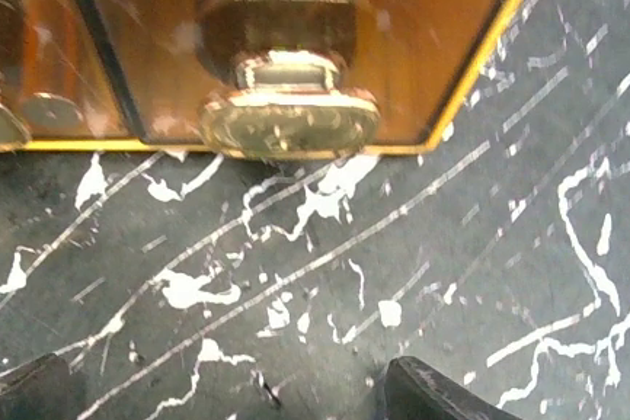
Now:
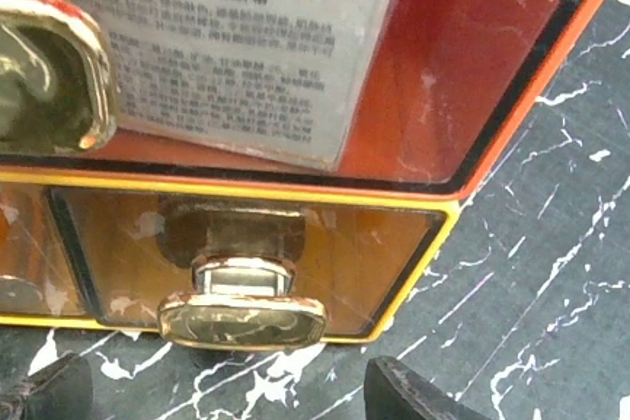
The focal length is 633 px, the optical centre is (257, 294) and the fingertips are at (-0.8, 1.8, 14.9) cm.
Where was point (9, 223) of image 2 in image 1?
[42, 44]
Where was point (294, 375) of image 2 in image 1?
[347, 190]
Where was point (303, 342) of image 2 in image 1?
[355, 145]
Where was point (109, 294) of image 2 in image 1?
[150, 106]
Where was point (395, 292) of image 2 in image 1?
[454, 85]
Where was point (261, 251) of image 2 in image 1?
[306, 42]
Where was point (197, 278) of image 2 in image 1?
[239, 79]
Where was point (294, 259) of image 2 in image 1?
[343, 50]
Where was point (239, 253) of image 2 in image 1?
[283, 45]
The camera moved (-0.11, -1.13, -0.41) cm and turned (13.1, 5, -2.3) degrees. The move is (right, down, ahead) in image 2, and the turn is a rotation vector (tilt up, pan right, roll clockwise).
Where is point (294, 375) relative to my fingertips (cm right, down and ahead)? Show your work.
Match in image 1: (347, 190)
Lens distortion: small
Corrected for the turn = (347, 190) rotated by (-13.1, -5, 2.3) degrees = (291, 339)
Shift in y = 339 - 375 = -36 px
Pixels from centre = 339 - 294 = 45 px
Depth = (focal length · move down - pixels from centre · move ahead) / shift = (633 · (-1.13) - 45 · (-0.41)) / (-36) = (-715.29 - (-18.45)) / (-36) = -696.84 / (-36) = 19.4 cm
Right of the camera = (x - centre x) · depth / focal length = (294 - 257) · 19.4 / 633 = 1.1 cm
Down from the camera = (y - centre y) · depth / focal length = (375 - 294) · 19.4 / 633 = 2.5 cm
Offset = (right, down, depth) - fingertips = (1.1, 2.5, 19.4) - (-0.8, 1.8, 14.9) = (1.9, 0.7, 4.5) cm
Would the fingertips close on that exact spot? no
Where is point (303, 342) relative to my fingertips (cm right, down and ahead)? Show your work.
Match in image 1: (355, 145)
Lens distortion: small
Corrected for the turn = (355, 145) rotated by (-13.1, -5, 2.3) degrees = (300, 296)
Shift in y = 296 - 342 = -46 px
Pixels from centre = 296 - 294 = 2 px
Depth = (focal length · move down - pixels from centre · move ahead) / shift = (633 · (-1.13) - 2 · (-0.41)) / (-46) = (-715.29 - (-0.82)) / (-46) = -714.47 / (-46) = 15.5 cm
Right of the camera = (x - centre x) · depth / focal length = (303 - 257) · 15.5 / 633 = 1.1 cm
Down from the camera = (y - centre y) · depth / focal length = (342 - 294) · 15.5 / 633 = 1.2 cm
Offset = (right, down, depth) - fingertips = (1.1, 1.2, 15.5) - (-0.8, 1.8, 14.9) = (1.9, -0.6, 0.6) cm
Would the fingertips close on that exact spot? maybe
